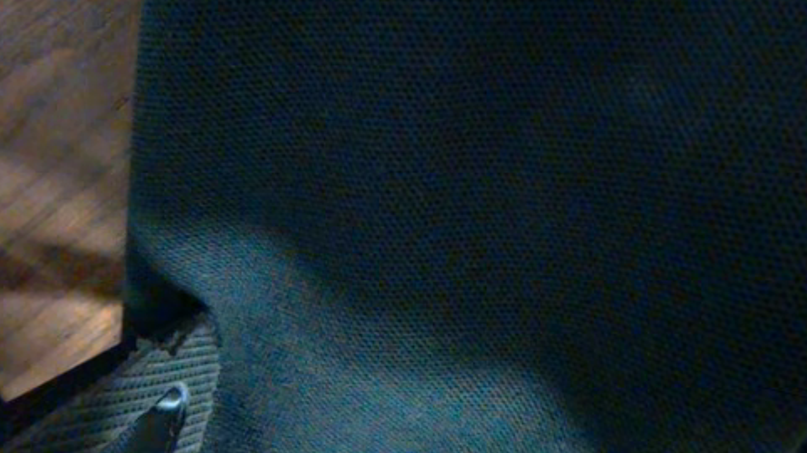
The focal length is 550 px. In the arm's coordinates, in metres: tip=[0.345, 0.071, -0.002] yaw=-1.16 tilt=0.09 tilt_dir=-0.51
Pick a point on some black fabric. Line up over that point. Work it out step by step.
Black fabric: pixel (577, 187)
Going straight down, the gripper lands at: (480, 350)
Error right in the picture ≈ 0.014 m
Error up in the picture ≈ 0.033 m
Picture right, in the arm's axes = (cos(yaw), sin(yaw)) = (cos(-1.16), sin(-1.16)) = (0.399, -0.917)
Picture up, in the arm's axes = (-sin(yaw), cos(yaw)) = (0.917, 0.399)
Move = error right × picture right + error up × picture up = 0.014 × (0.399, -0.917) + 0.033 × (0.917, 0.399) = (0.036, 0.000) m
New position = tip + move = (0.345, 0.071) + (0.036, 0.000) = (0.381, 0.071) m
Length of the move = √(0.036² + 0.000²) = 0.036 m
Already lined up (within 0.02 m)? 0.036 ≥ 0.02, so no
